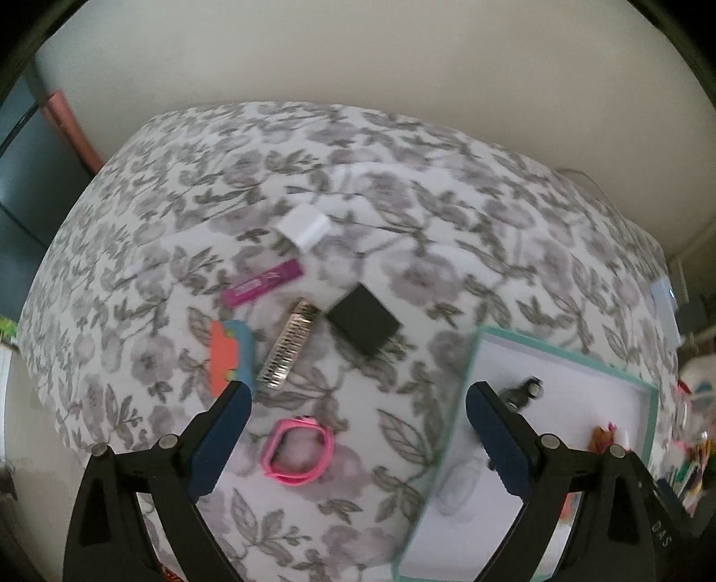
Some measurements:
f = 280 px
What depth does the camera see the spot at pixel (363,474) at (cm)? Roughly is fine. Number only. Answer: 20
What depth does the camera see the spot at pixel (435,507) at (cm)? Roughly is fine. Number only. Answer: 18
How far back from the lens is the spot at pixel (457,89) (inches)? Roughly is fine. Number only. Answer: 12
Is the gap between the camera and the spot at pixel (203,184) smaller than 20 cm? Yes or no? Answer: No
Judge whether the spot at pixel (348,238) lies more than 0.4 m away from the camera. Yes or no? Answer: No
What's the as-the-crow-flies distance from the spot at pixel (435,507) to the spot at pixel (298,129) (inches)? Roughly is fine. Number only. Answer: 20
